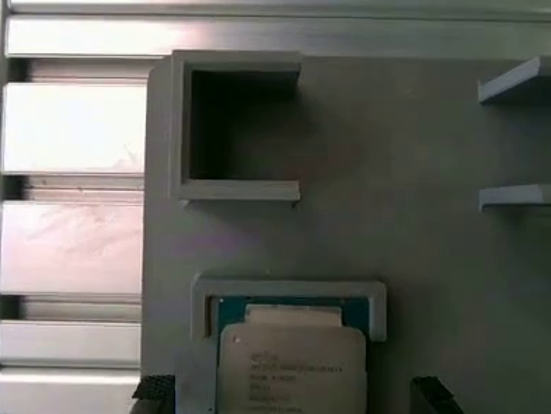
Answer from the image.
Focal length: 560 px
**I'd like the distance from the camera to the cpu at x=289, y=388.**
16.4 centimetres, roughly.

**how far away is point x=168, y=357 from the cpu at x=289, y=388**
Just about 4.1 centimetres.

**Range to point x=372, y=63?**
About 18.0 centimetres.

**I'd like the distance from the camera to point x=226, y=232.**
Looks like 17.9 centimetres.

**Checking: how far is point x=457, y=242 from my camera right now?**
It's about 18.1 centimetres away.

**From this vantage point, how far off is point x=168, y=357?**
About 17.8 centimetres.

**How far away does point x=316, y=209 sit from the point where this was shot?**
Approximately 17.9 centimetres.

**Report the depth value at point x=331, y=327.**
Roughly 16.5 centimetres.

